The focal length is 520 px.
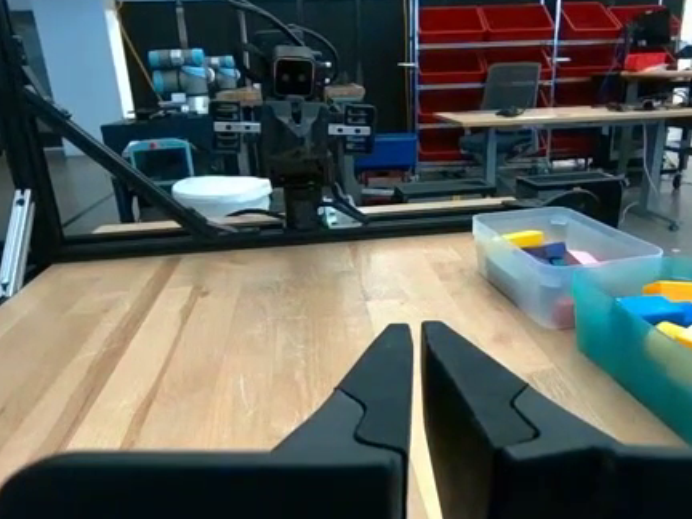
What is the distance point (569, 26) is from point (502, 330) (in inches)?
178.63

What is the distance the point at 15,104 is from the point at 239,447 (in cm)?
57.6

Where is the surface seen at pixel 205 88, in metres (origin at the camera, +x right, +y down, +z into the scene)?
(-0.720, -0.879, 2.690)

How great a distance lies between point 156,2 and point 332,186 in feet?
13.274

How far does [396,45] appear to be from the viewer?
4.353 meters

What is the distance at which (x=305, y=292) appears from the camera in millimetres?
591

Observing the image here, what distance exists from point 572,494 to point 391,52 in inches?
184.75

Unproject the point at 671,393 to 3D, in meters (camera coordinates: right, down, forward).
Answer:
(0.218, 0.090, 0.340)

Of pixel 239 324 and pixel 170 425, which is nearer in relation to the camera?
pixel 170 425

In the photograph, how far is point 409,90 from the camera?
14.532 ft

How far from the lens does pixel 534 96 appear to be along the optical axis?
146.14 inches

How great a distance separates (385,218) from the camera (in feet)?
2.704

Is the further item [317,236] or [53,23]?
[53,23]

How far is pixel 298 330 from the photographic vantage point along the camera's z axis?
50.9 centimetres

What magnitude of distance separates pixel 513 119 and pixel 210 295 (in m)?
2.999

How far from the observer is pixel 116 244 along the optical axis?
759mm

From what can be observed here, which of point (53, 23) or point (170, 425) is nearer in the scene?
point (170, 425)

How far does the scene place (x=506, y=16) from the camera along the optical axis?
4.181m

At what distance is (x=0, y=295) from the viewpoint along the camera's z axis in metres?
0.635

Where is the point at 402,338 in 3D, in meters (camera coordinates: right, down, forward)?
(0.011, 0.015, 0.097)

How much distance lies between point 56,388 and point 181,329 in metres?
0.121

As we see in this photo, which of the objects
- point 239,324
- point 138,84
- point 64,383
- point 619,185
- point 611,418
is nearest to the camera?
point 611,418

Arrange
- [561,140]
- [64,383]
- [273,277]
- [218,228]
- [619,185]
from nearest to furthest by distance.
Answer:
[64,383]
[273,277]
[218,228]
[619,185]
[561,140]
